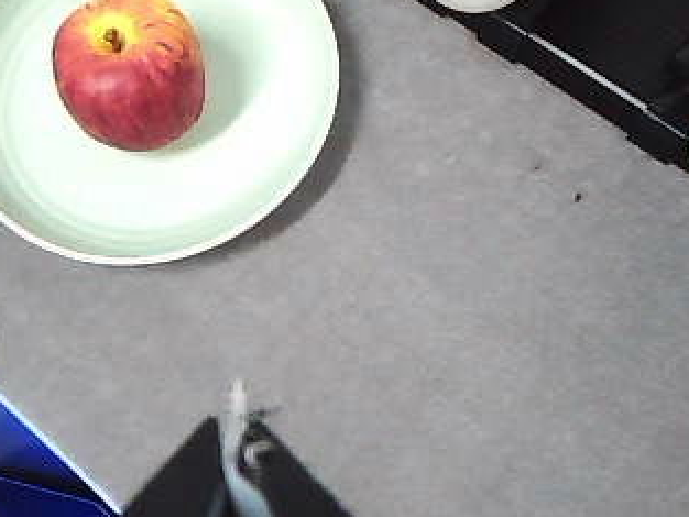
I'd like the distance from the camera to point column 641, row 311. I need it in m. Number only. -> 0.478
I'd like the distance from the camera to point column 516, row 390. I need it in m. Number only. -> 0.465
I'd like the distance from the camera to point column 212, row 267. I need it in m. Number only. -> 0.484
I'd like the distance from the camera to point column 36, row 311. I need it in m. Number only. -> 0.473
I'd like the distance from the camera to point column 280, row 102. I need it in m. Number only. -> 0.503
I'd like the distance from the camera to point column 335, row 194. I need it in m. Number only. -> 0.497
